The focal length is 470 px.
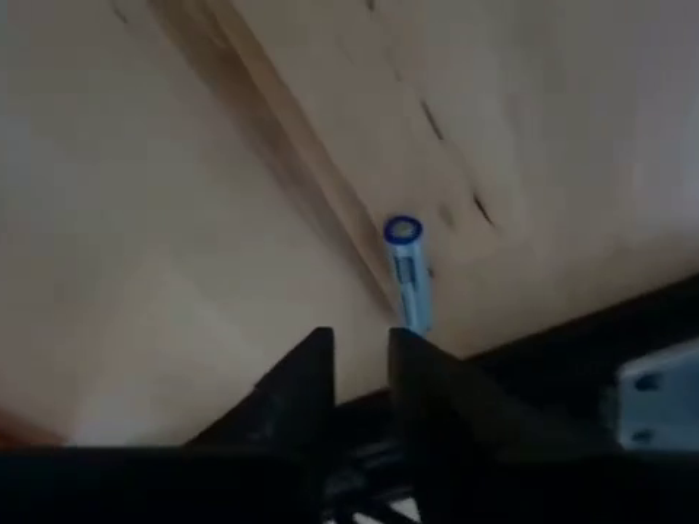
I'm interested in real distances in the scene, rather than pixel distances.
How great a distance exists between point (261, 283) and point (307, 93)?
5.8cm

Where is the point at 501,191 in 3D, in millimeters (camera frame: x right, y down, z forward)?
(40, -19, 129)

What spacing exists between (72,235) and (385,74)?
0.085 metres

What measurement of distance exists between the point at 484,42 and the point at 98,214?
0.317 feet

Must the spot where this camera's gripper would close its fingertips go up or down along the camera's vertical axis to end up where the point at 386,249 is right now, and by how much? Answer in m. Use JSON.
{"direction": "up", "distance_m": 0.022}

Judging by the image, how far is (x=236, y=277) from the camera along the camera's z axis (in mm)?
134

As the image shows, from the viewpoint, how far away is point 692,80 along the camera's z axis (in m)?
0.115

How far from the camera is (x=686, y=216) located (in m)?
0.148

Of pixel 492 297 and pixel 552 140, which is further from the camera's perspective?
pixel 492 297

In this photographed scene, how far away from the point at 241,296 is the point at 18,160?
66mm

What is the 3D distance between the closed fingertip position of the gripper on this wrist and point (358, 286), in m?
0.037

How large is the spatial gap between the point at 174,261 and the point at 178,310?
0.021 meters

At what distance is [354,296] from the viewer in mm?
148

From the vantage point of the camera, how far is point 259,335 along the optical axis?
15.3 centimetres

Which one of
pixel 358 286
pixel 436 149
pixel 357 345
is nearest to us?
pixel 436 149

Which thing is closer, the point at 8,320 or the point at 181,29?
the point at 181,29

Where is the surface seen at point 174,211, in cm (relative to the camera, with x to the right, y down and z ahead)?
(-4.4, -1.3, 11.5)

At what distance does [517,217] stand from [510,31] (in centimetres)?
5.3

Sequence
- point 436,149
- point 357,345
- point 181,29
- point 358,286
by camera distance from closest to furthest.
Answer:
point 181,29
point 436,149
point 358,286
point 357,345

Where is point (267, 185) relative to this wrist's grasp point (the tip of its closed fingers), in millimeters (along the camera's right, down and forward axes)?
(-23, -38, 5)

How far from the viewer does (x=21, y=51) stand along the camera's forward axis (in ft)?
0.278

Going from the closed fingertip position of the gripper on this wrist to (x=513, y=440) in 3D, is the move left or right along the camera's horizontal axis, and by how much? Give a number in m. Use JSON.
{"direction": "right", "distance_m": 0.018}

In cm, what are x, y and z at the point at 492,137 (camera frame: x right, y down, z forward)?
(3.4, -3.0, 11.7)

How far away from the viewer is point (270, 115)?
10.3 cm

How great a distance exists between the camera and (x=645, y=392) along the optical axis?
0.165 metres

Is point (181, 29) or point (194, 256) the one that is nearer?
point (181, 29)

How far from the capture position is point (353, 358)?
0.560 feet
